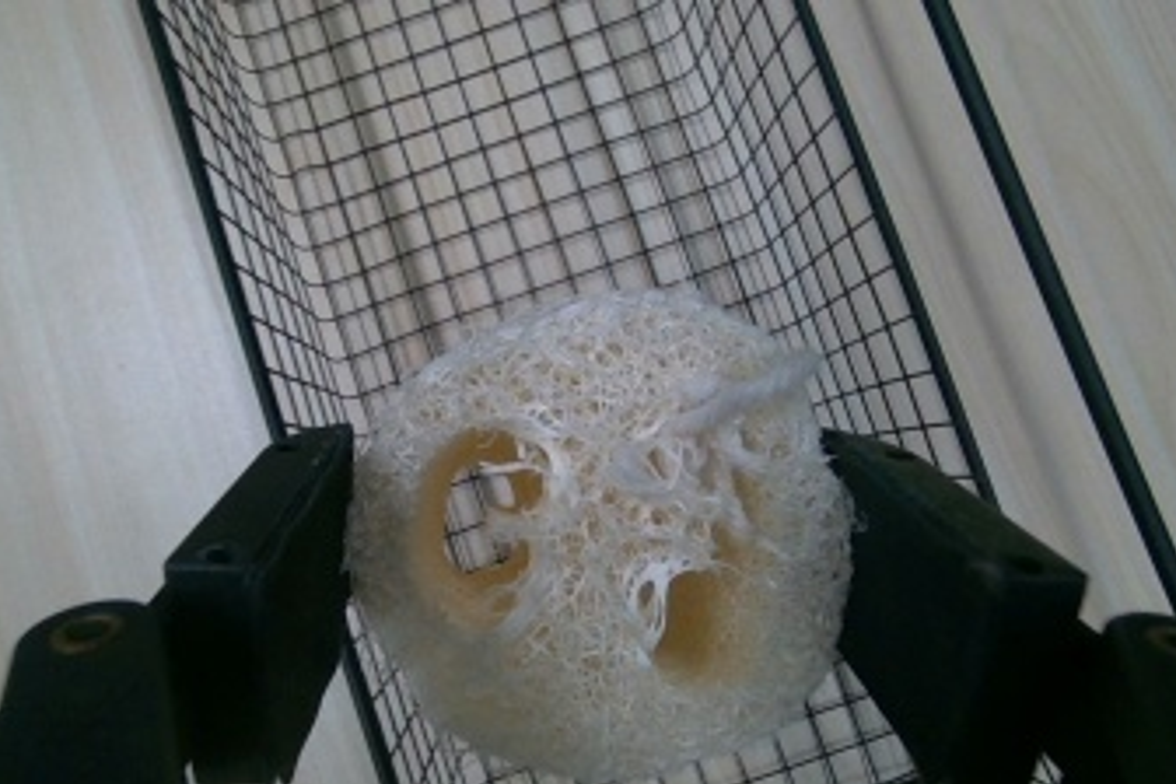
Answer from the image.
**What is the depth value of the loofah sponge at pixel x=614, y=656?**
Roughly 3.3 inches.

**will need to grip the loofah sponge at pixel x=614, y=656, how wide is it**
2.3 inches, roughly.

